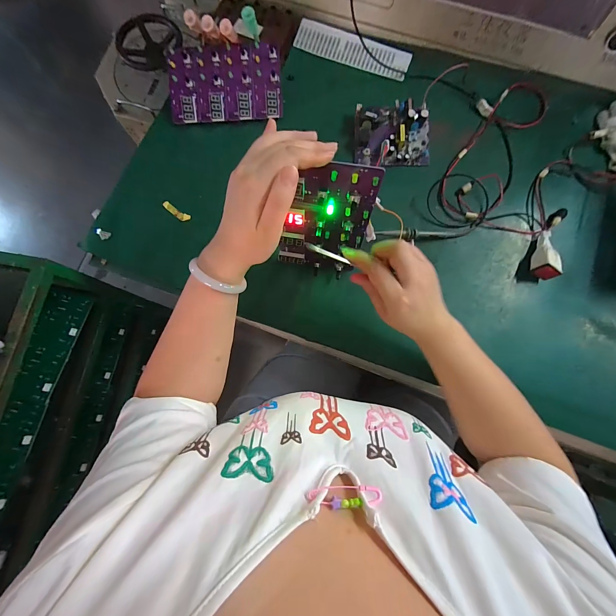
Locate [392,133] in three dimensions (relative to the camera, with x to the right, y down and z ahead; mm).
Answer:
(137, -281, 451)

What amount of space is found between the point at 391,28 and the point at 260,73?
0.804 feet

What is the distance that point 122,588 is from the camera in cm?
15.3

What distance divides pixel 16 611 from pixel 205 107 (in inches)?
23.40

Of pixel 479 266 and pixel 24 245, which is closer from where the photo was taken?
pixel 479 266

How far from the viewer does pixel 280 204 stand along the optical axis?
0.784 feet

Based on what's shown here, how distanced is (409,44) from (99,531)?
740 mm

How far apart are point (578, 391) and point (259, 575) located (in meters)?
0.474

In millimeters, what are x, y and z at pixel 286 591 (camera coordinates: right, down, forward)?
(-13, 163, 161)

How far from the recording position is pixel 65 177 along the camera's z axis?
5.170 feet

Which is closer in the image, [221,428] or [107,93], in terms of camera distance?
[221,428]

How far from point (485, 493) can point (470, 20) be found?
2.168 ft

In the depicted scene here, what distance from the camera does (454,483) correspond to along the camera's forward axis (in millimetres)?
251

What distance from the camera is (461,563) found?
191mm

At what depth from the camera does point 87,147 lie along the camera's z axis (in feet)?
5.305

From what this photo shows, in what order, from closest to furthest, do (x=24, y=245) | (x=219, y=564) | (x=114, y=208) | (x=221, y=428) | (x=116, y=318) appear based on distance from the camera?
(x=219, y=564), (x=221, y=428), (x=114, y=208), (x=116, y=318), (x=24, y=245)

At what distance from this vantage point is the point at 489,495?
0.245 m

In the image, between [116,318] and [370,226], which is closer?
[370,226]

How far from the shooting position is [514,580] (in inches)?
7.47

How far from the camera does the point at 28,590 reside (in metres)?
0.144

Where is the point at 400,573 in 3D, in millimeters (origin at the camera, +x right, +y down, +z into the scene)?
(60, 171, 180)

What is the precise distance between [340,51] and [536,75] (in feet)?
1.061

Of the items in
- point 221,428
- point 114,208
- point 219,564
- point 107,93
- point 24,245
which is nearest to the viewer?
point 219,564
